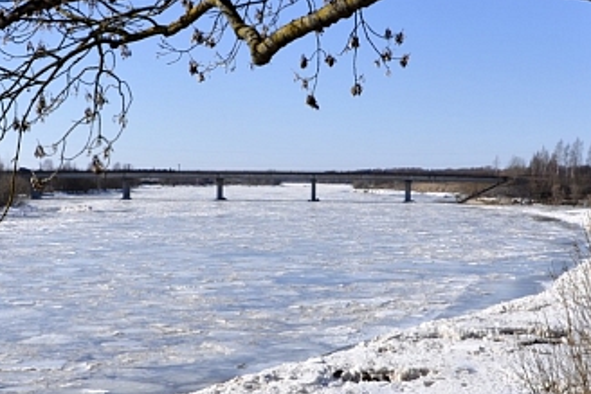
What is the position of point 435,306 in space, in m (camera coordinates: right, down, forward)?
(2.44, 1.92, 16.59)

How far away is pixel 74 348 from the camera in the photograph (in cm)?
1286

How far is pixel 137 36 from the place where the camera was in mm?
4213

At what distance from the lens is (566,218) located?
5024 cm

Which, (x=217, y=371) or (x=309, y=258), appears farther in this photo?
(x=309, y=258)

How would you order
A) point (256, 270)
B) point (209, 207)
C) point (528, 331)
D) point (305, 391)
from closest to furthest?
point (305, 391) < point (528, 331) < point (256, 270) < point (209, 207)

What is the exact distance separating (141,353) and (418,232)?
88.5 ft

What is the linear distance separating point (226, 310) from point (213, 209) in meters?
48.5

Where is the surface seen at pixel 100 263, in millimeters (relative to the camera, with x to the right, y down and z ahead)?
(-4997, 1720, 24929)

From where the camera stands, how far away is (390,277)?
21.3 m

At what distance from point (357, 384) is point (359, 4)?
23.1 ft

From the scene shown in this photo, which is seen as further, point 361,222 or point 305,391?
point 361,222

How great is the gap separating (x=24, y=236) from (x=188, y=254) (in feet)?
36.0

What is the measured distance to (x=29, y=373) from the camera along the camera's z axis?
37.6ft

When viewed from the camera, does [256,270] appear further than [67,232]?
No

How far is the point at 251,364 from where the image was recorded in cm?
1180

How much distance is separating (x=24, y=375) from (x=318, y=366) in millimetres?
3445

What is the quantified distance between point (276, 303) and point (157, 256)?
10.6m

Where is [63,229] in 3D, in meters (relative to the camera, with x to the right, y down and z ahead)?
(-9.64, 1.38, 40.78)

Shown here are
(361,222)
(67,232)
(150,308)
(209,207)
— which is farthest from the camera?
(209,207)

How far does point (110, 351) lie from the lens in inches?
496

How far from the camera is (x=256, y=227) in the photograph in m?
42.5

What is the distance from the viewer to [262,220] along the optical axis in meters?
49.4
